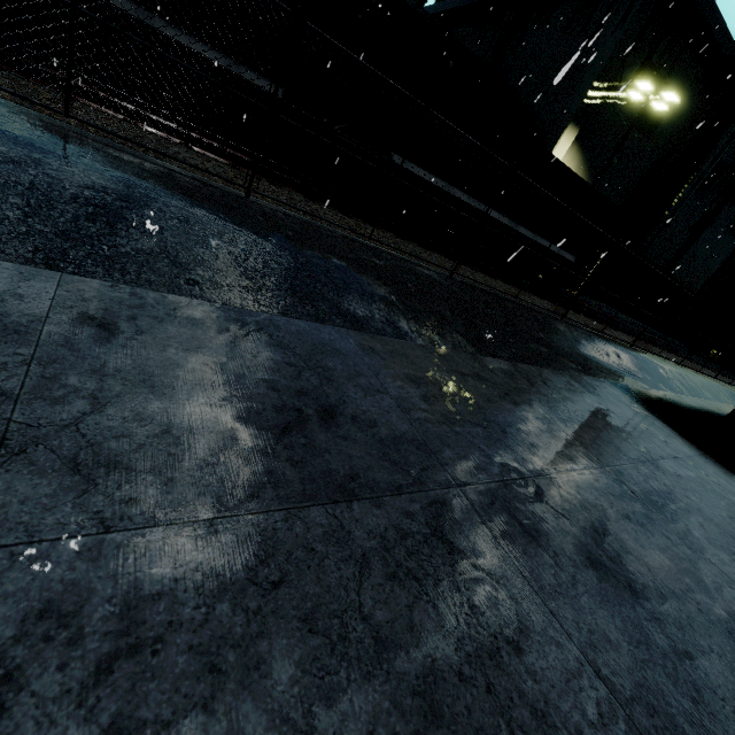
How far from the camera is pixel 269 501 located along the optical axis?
1.03 metres

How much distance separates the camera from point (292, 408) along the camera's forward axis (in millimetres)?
1431

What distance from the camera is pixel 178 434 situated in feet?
3.58

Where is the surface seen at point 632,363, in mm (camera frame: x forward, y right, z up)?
(9773, 7040, 107)

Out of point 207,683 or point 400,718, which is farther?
point 400,718

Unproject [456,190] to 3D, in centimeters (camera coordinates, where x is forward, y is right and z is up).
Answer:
(1220, 296, 589)

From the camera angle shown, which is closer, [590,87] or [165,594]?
[165,594]

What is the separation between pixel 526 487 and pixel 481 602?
0.75 m

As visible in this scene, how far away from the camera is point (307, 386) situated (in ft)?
5.26

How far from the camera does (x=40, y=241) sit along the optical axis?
246cm

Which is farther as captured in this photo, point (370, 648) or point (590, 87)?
point (590, 87)

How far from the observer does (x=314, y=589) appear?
880 mm

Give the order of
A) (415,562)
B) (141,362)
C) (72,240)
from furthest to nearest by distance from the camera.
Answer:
(72,240) → (141,362) → (415,562)

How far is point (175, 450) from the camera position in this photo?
1.04 m

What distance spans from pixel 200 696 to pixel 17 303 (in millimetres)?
1359

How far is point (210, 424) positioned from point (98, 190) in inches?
118

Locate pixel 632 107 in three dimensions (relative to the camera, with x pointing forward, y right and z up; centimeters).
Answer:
(2228, 1605, 1577)

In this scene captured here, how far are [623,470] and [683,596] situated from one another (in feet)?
3.19

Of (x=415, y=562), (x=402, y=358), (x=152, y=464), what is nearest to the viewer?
(x=152, y=464)

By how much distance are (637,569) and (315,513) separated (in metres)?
1.41

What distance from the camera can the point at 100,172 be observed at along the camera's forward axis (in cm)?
340

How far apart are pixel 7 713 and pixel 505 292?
8.92m

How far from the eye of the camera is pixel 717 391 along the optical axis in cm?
1338
